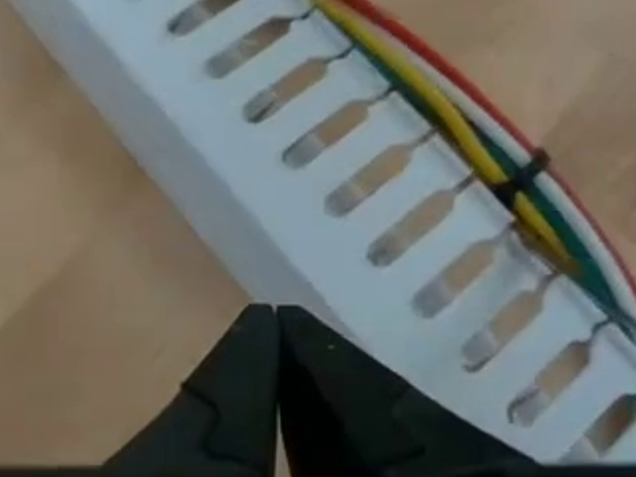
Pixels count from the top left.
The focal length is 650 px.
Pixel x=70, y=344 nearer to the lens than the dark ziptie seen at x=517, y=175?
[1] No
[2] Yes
2
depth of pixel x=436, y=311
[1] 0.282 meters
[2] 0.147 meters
2
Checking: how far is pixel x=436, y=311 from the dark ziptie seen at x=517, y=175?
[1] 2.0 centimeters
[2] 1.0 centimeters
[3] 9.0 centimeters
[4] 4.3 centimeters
3
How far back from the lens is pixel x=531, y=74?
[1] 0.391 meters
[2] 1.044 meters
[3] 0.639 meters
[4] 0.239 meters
4
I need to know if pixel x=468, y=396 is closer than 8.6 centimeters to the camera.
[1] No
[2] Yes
1
